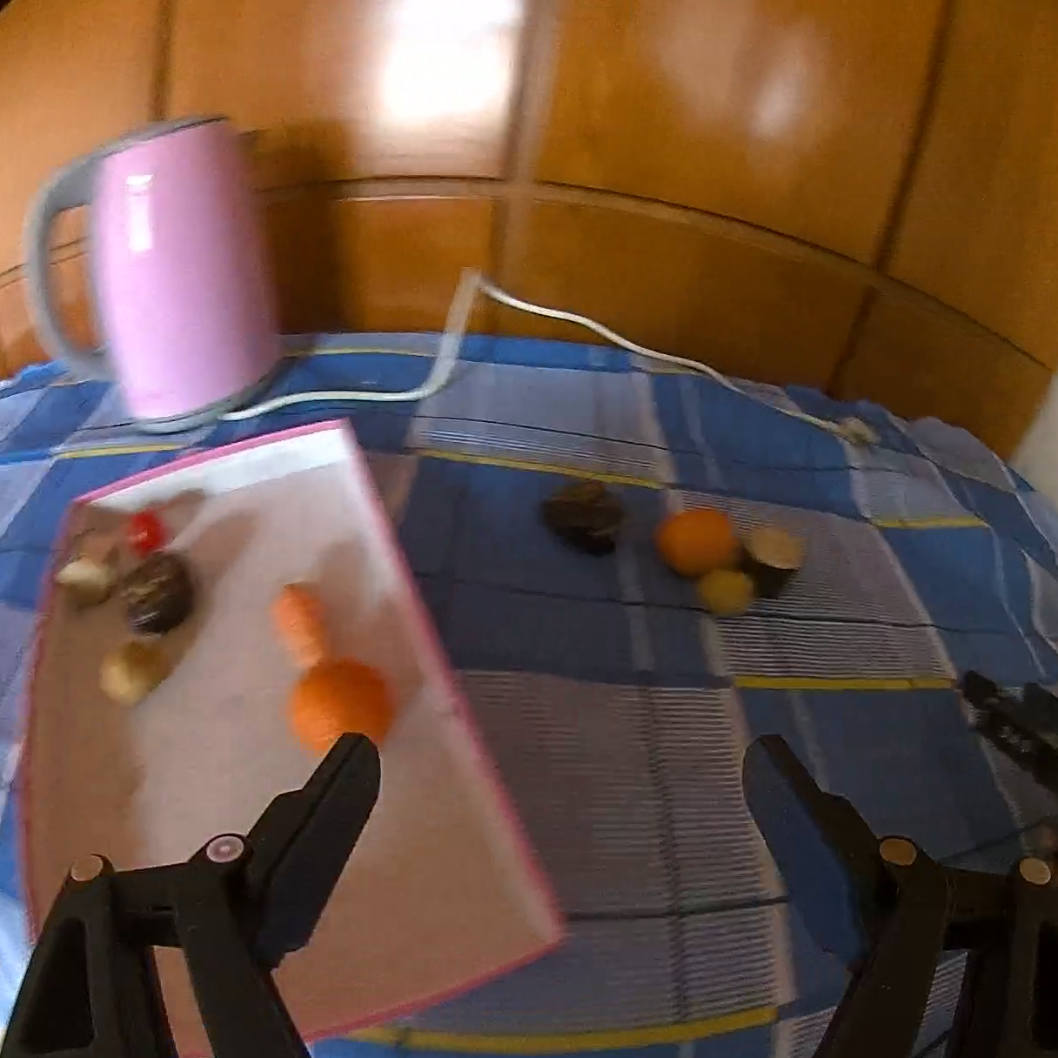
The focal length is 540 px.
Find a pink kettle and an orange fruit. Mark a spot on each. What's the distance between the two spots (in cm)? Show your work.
Pink kettle: at (180, 280), depth ~ 24.8 cm
Orange fruit: at (697, 539), depth ~ 27.2 cm
Offset across the image ~ 37.6 cm
Depth offset = 27.2 - 24.8 = 2.4 cm
Straight-line distance = sqrt(offset across the image**2 + depth offset**2) = sqrt(37.6**2 + 2.4**2) = 37.7 cm
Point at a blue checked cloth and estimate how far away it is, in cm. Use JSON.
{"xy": [687, 991], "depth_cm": 14.2}
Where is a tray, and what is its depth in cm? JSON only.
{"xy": [441, 900], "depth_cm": 15.4}
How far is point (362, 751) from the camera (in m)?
0.099
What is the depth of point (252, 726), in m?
0.184
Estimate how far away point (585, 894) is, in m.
0.165
